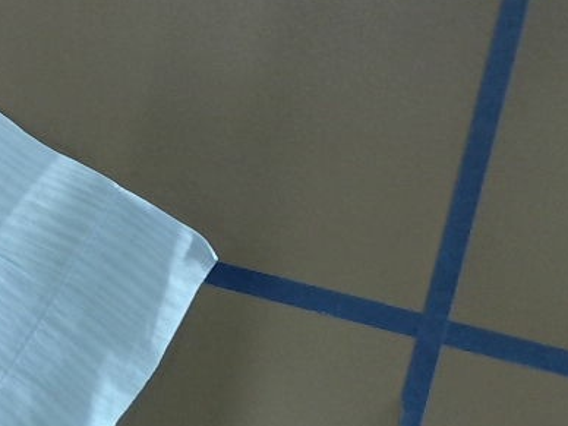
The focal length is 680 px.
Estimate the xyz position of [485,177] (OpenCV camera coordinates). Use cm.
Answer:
(7.7, -1.4, 26.9)

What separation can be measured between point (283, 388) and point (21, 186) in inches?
5.16

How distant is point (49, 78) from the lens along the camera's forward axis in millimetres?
267

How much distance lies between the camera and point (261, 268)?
268 mm

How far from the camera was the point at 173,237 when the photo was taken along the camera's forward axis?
26.1 cm

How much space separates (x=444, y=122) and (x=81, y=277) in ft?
0.507

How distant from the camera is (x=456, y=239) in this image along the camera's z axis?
269 mm

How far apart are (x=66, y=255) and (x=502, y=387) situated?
0.178 meters

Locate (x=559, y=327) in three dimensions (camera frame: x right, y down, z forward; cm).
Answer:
(10.5, 4.4, 26.9)

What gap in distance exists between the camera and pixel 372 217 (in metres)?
0.268

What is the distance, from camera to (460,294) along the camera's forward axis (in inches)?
10.59

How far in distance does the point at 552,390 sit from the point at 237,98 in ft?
0.544

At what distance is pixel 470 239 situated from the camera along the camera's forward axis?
0.269 m

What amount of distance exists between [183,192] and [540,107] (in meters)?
0.142

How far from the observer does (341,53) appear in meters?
0.268

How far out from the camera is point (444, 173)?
0.269 meters

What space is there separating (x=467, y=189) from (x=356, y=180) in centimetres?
4.3

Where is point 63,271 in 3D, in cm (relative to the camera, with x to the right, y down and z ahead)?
(-8.7, 2.3, 26.3)
